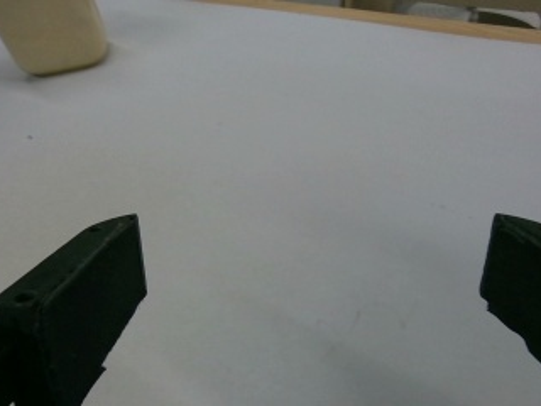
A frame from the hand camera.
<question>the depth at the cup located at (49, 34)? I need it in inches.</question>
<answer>12.9 in.</answer>
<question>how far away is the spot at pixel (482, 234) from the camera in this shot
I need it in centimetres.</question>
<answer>17.6 cm.</answer>
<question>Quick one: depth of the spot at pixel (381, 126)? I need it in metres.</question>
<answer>0.248 m.</answer>
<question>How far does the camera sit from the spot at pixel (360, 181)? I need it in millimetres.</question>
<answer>211 mm.</answer>
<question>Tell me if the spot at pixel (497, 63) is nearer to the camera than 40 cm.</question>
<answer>Yes.</answer>
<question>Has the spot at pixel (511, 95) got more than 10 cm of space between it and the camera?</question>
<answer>Yes.</answer>
